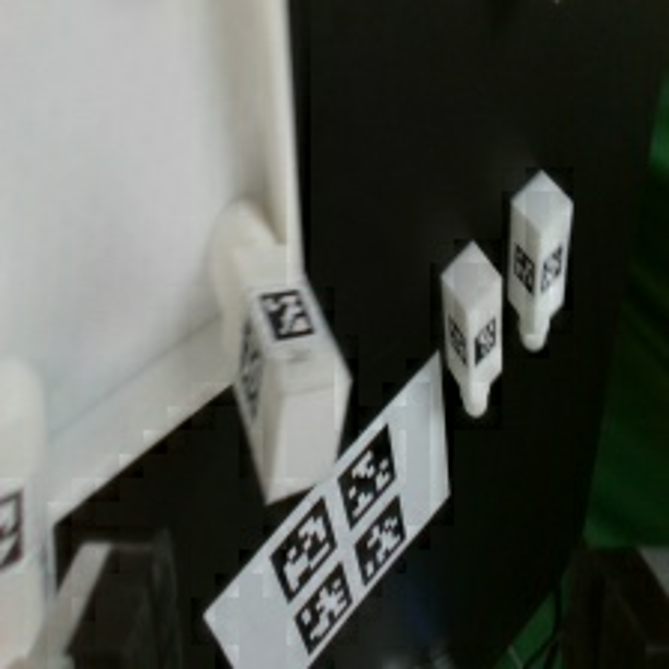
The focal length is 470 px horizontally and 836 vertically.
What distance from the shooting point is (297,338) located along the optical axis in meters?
0.196

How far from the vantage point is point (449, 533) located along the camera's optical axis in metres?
0.508

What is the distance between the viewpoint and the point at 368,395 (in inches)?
14.10

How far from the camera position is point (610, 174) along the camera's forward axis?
42.8cm

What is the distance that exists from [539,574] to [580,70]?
1.626 ft

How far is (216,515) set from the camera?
1.043 feet

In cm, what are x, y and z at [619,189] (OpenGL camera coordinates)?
(26.3, 7.4, -44.4)

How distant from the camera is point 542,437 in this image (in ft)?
1.793

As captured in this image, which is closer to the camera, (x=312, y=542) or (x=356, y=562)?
(x=312, y=542)

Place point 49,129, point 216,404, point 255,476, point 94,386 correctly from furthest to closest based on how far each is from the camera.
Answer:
point 255,476, point 216,404, point 94,386, point 49,129

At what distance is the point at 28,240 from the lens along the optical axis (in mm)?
199

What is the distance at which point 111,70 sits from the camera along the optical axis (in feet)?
0.634

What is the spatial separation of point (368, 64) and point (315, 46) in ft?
0.113

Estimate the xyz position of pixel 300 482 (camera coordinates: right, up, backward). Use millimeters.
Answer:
(-16, -36, -194)

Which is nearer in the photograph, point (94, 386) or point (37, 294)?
point (37, 294)

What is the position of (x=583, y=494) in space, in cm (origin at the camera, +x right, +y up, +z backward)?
(35.8, -13.6, -69.4)

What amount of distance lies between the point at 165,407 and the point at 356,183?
13.0 centimetres

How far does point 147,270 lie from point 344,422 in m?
0.168

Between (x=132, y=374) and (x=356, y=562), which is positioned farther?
(x=356, y=562)

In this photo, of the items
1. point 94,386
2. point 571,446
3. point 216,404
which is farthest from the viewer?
point 571,446

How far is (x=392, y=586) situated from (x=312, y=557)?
5.01 inches

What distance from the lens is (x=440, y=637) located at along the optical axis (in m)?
0.595

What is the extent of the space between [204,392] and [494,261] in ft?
0.806
